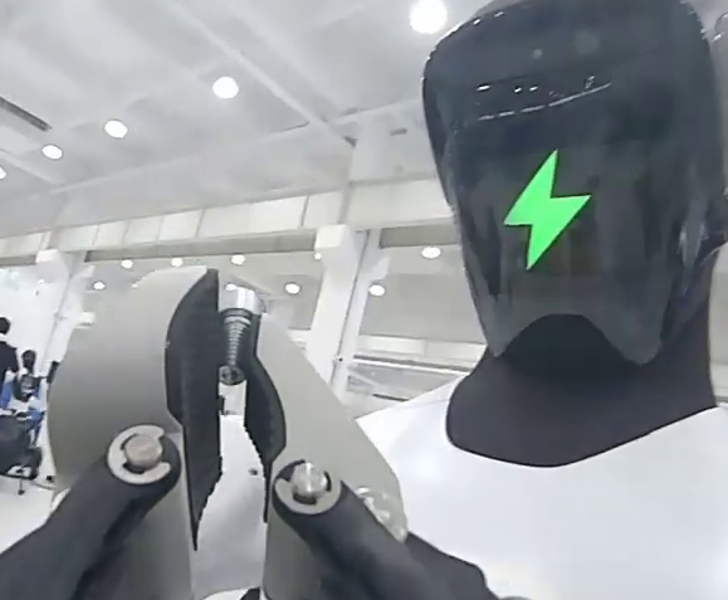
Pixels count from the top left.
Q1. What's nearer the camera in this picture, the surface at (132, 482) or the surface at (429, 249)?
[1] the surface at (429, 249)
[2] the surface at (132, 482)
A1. [2] the surface at (132, 482)

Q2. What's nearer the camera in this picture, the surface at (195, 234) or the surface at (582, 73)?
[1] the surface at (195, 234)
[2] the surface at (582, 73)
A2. [2] the surface at (582, 73)

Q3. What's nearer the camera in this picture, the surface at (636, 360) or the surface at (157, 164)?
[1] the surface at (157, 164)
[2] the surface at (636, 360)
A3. [2] the surface at (636, 360)

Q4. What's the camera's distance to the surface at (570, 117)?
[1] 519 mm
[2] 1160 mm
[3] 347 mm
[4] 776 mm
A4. [3] 347 mm

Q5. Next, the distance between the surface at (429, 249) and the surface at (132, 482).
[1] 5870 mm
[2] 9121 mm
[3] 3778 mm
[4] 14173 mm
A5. [1] 5870 mm

